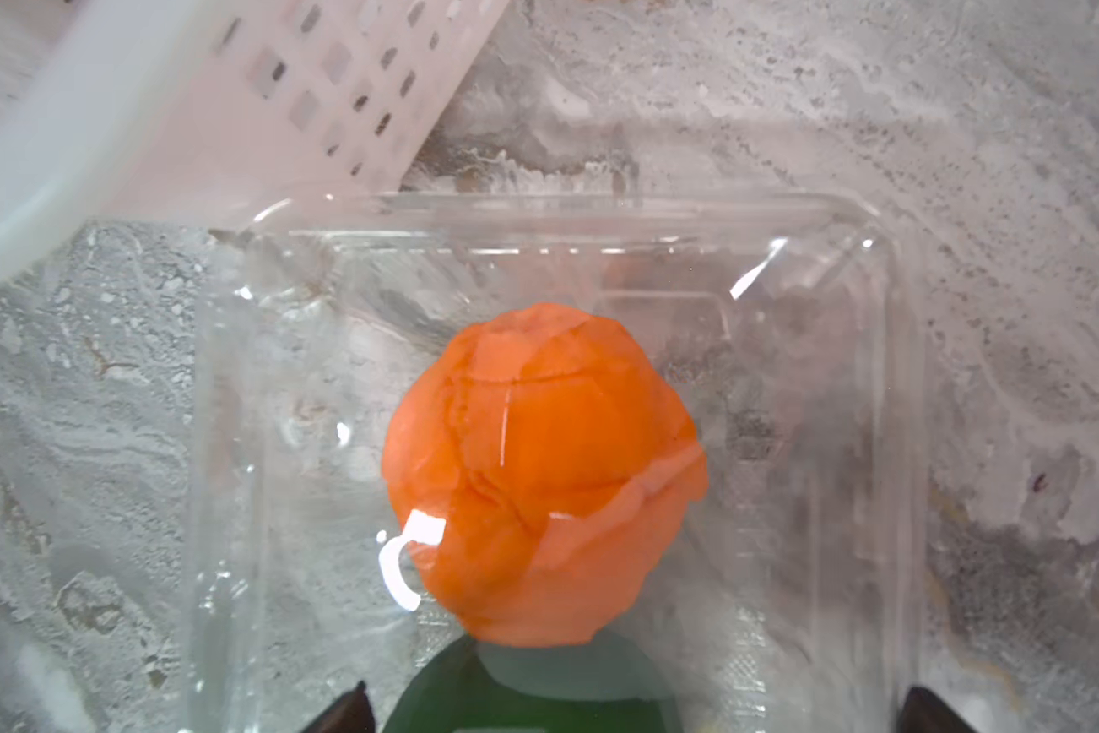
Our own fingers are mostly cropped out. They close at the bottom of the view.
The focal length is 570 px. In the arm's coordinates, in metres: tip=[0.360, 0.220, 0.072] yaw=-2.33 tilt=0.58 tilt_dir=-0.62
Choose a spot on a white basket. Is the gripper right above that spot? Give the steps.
White basket: at (61, 66)
Going straight down, the gripper lands at: (649, 625)
Offset right in the picture ≈ -0.062 m
Offset up in the picture ≈ 0.081 m
Picture right, in the arm's axes = (cos(yaw), sin(yaw)) = (cos(-2.33), sin(-2.33)) = (-0.688, -0.725)
Picture up, in the arm's axes = (-sin(yaw), cos(yaw)) = (0.725, -0.688)
Move = offset right × picture right + offset up × picture up = -0.062 × (-0.688, -0.725) + 0.081 × (0.725, -0.688) = (0.101, -0.011) m
Target = tip + move = (0.360, 0.220) + (0.101, -0.011) = (0.461, 0.209) m
Length of the move = √(0.101² + (-0.011)²) = 0.102 m
Lined up (within 0.02 m)? 0.102 ≥ 0.02, so no
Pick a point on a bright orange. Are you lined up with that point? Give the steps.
Bright orange: at (538, 442)
Going straight down, the gripper lands at: (649, 625)
Offset right in the picture ≈ -0.017 m
Offset up in the picture ≈ 0.044 m
Picture right, in the arm's axes = (cos(yaw), sin(yaw)) = (cos(-2.33), sin(-2.33)) = (-0.688, -0.725)
Picture up, in the arm's axes = (-sin(yaw), cos(yaw)) = (0.725, -0.688)
Move = offset right × picture right + offset up × picture up = -0.017 × (-0.688, -0.725) + 0.044 × (0.725, -0.688) = (0.044, -0.018) m
Target = tip + move = (0.360, 0.220) + (0.044, -0.018) = (0.404, 0.202) m
Length of the move = √(0.044² + (-0.018)²) = 0.048 m
Lined up (within 0.02 m)? 0.048 ≥ 0.02, so no
